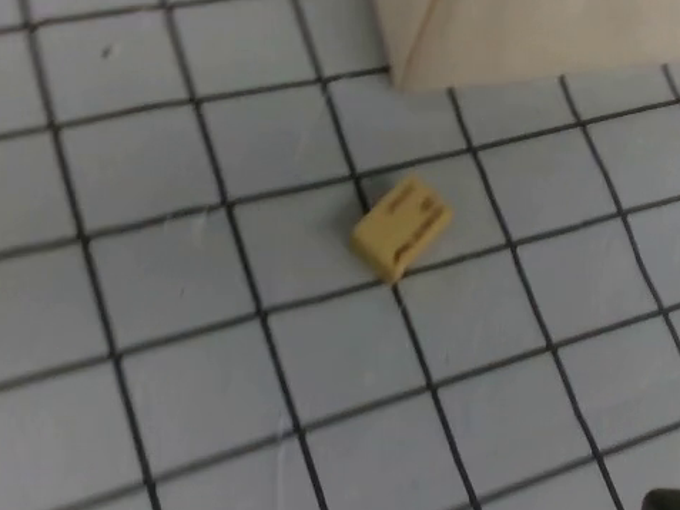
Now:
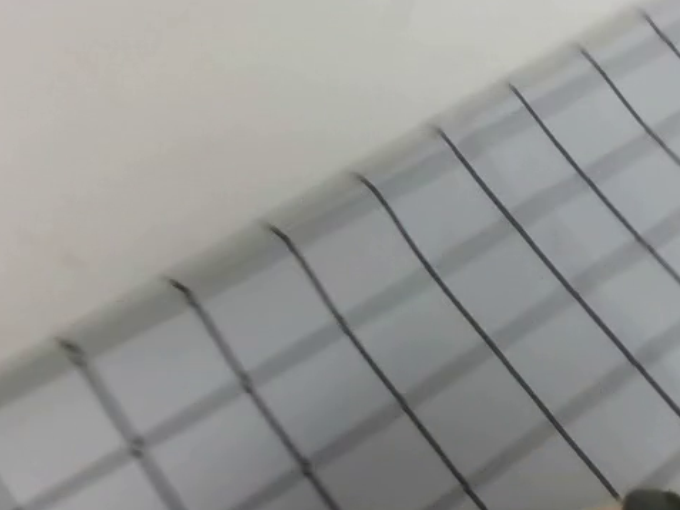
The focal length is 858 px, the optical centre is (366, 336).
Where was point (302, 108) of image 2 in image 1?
out of view
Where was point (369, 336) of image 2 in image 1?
out of view
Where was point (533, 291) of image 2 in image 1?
out of view
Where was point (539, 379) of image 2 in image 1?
out of view
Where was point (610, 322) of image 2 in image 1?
out of view
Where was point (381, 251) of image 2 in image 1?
out of view
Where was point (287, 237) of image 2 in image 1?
out of view
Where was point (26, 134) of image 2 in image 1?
out of view
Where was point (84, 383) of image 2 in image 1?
out of view
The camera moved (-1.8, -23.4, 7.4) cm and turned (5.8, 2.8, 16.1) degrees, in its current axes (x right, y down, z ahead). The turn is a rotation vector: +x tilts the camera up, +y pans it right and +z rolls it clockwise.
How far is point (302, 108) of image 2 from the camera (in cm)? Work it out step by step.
In image 1: out of view, so can't triangulate
Depth by eye ~ 33.3 cm
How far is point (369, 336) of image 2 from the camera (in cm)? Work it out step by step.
In image 1: out of view, so can't triangulate
Depth by eye ~ 37.1 cm
